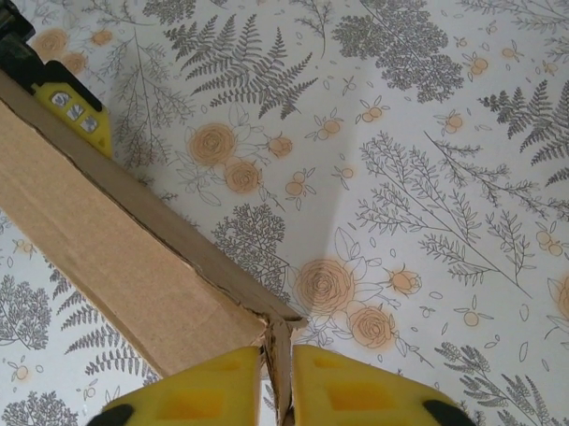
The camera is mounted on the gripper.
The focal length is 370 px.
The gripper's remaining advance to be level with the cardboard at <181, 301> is 2 centimeters.
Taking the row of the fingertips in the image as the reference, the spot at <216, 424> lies below it.
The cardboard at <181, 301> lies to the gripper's left.
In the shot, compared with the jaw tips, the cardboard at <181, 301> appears higher.
